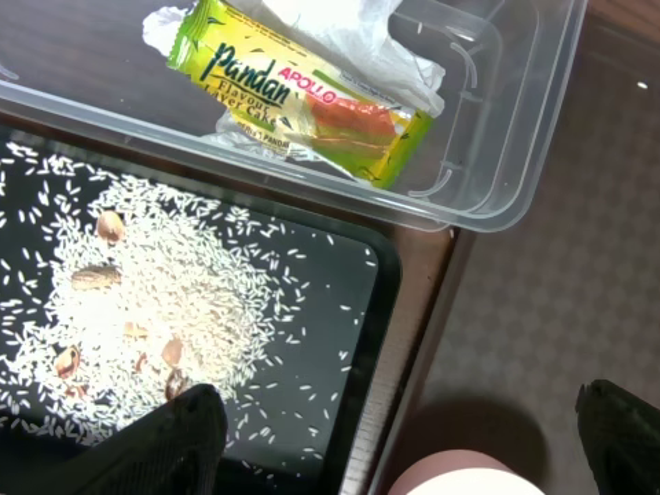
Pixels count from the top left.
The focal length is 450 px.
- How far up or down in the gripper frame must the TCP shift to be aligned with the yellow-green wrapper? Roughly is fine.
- 35 millimetres up
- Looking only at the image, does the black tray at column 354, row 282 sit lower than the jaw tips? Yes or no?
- no
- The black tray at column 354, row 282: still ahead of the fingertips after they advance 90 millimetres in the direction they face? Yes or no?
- yes
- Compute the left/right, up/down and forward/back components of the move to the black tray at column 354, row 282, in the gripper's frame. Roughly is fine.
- 28 millimetres left; 75 millimetres down; 179 millimetres forward
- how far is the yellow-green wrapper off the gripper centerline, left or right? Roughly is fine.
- 55 millimetres left
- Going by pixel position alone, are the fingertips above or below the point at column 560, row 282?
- below
